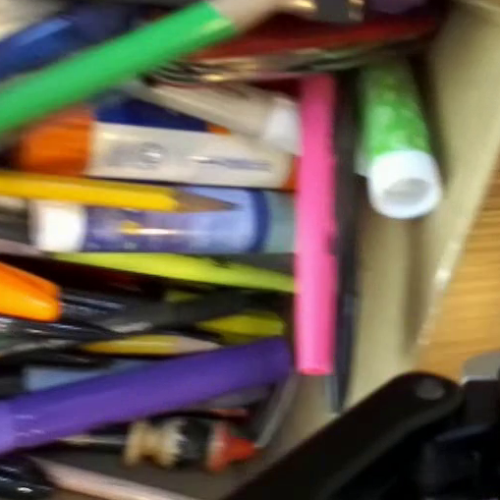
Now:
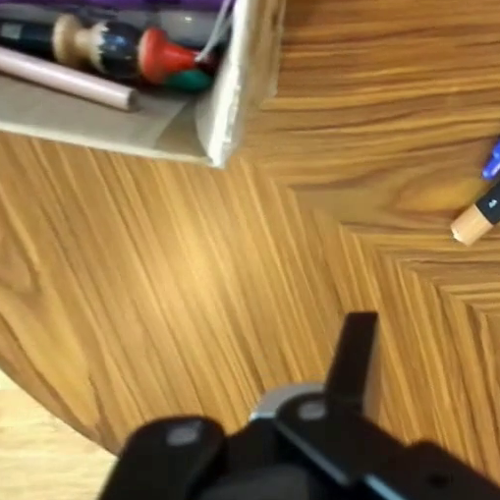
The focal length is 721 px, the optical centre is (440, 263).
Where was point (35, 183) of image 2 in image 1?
hidden
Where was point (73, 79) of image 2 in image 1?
[152, 498]
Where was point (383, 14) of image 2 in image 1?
hidden
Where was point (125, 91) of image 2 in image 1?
out of view
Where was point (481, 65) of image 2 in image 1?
hidden
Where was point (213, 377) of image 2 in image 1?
out of view
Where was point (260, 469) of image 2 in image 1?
on the gripper
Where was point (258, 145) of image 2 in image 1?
hidden
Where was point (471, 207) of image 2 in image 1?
hidden
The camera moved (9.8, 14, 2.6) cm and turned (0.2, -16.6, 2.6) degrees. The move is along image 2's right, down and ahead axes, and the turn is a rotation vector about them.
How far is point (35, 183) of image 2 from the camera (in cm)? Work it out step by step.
In image 1: hidden, so can't triangulate
Estimated depth ≈ 32.0 cm
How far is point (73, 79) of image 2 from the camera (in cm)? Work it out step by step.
In image 1: (152, 498)
Lens distortion: small
Corrected for the turn = (152, 498) rotated by (-0.2, 16.6, -2.6) degrees = (384, 493)
Shift in y = 493 - 79 = 414 px
Pixels from centre = 493 - 263 = 230 px
Depth = (focal length * move down - pixels from centre * move ahead) / shift = (721 * 14 - 230 * 2.6) / 414 = (10094 - 598) / 414 = 9496 / 414 = 22.9 cm
